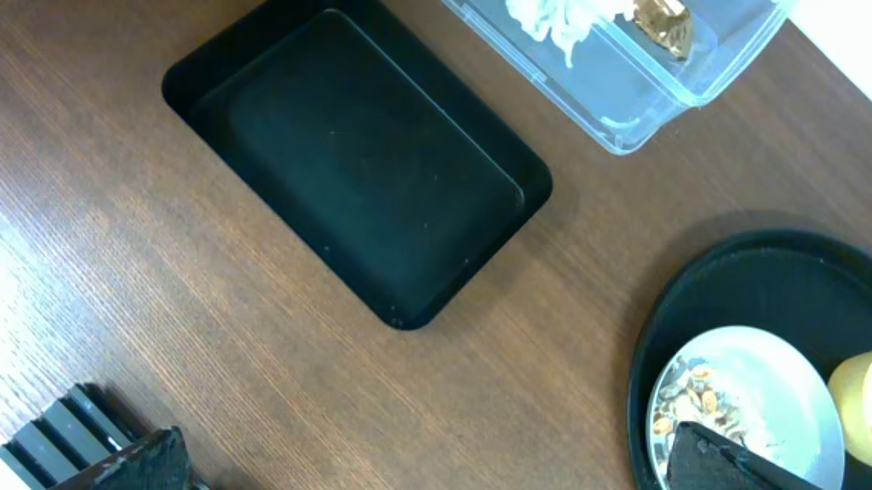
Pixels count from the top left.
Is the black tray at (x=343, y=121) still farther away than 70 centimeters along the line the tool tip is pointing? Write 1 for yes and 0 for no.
0
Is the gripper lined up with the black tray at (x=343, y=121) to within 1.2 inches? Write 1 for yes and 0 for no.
0
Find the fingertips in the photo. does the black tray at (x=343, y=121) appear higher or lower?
higher
